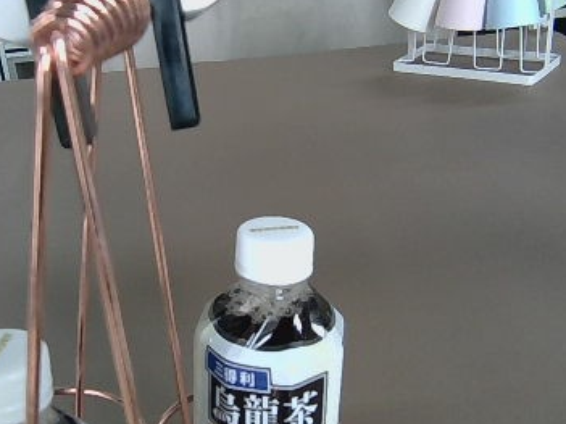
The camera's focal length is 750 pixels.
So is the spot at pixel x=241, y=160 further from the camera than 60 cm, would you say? Yep.
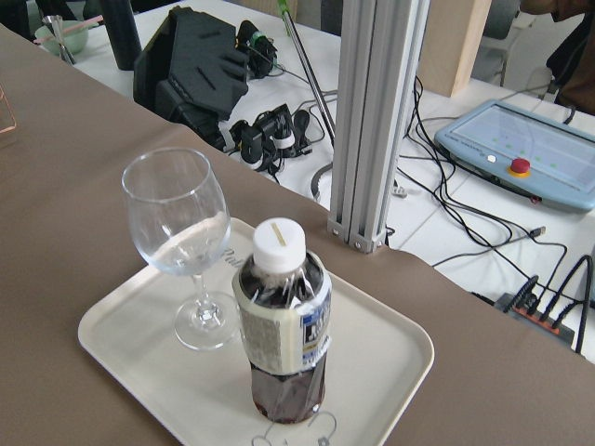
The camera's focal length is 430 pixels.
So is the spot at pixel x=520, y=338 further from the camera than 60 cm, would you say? Nope.
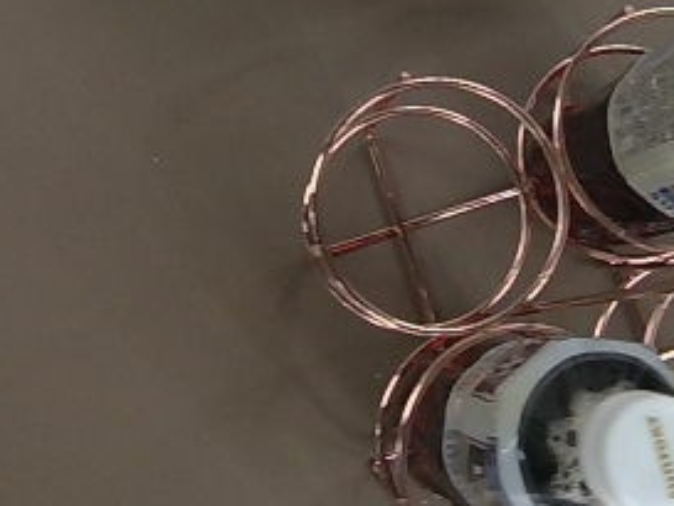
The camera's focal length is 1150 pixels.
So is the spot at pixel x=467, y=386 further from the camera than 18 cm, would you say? Yep.
